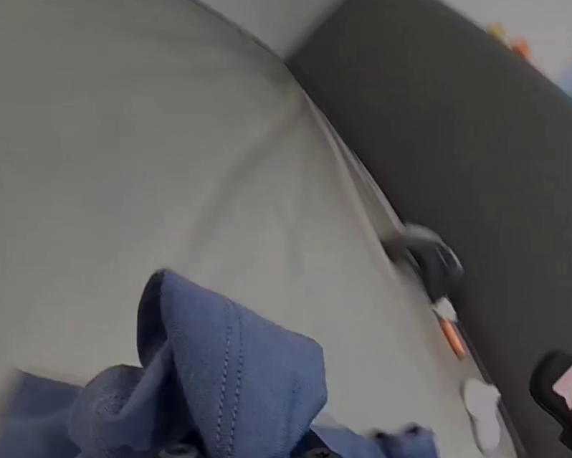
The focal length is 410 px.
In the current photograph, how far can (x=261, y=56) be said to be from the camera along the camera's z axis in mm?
1206

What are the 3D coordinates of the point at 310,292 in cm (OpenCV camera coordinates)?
(2.9, 7.3, 46.5)

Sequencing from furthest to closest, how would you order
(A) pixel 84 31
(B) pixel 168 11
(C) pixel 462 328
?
1. (B) pixel 168 11
2. (C) pixel 462 328
3. (A) pixel 84 31

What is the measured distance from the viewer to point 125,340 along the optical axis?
256 millimetres

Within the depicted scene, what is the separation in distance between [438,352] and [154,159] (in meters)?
0.517

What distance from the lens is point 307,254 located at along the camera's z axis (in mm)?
520

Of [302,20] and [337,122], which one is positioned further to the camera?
[302,20]

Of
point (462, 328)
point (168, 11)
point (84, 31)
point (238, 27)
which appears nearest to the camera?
point (84, 31)

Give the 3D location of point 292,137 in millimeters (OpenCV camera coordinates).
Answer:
(13, -186, 813)

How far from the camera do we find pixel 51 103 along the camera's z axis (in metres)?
0.365

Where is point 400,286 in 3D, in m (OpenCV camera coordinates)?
(0.197, 0.096, 0.679)

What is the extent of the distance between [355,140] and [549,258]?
1.934 feet

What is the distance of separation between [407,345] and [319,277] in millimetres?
177

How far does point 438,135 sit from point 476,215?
21.9 centimetres

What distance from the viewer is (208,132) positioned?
1.844 feet

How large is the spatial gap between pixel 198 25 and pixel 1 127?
813 millimetres

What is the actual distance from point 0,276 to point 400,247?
62.6 centimetres

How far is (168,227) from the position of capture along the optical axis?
14.50 inches

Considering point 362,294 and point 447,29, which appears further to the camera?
point 447,29

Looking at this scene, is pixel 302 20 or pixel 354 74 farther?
pixel 302 20

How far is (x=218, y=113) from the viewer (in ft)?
2.089

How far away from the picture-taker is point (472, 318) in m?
0.747

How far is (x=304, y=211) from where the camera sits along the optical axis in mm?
603
